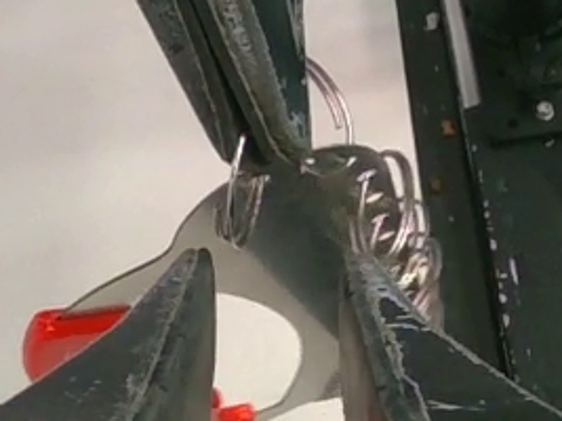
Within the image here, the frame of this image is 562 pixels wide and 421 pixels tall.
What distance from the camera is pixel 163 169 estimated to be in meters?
0.592

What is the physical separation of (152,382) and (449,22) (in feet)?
1.799

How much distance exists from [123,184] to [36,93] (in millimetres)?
119

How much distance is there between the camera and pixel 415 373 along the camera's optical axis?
0.093 m

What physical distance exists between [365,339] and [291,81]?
0.048m

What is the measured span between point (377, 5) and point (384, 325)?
0.551 meters

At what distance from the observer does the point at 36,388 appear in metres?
0.091

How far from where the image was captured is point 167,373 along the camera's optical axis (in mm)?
95

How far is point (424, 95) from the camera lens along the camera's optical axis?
582 mm

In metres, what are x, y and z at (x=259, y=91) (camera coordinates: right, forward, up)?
(-0.003, 0.133, 0.018)

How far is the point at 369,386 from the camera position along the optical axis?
0.297ft

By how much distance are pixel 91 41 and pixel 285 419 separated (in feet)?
1.106

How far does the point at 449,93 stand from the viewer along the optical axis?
1.905 feet

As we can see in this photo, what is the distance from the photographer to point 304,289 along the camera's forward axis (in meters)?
0.157

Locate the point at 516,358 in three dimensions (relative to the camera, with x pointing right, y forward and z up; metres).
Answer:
(0.121, 0.470, -0.076)

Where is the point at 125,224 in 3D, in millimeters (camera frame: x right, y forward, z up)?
(-99, 576, -8)

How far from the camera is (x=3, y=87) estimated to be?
0.670 metres
